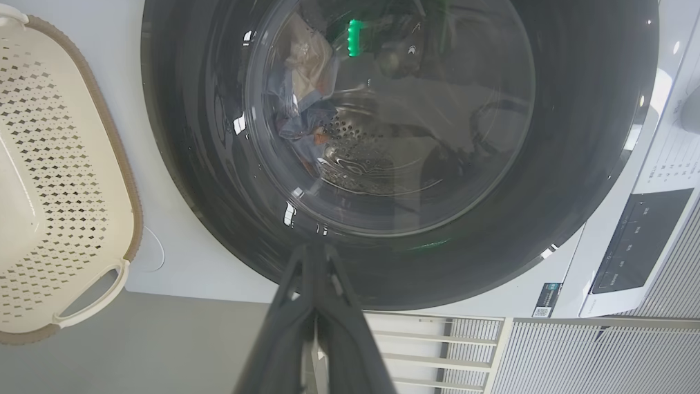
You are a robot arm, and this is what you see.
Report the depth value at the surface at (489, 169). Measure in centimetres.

Estimated at 36.0 centimetres.

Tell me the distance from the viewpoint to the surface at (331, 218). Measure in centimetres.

40.8 centimetres.

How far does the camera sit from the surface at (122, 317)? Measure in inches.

That's 21.3 inches.

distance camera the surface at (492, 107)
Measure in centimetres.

Depth: 34.0 centimetres.

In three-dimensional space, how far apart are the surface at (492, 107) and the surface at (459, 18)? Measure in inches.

I'd say 3.6 inches.

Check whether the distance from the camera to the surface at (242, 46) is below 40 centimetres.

Yes

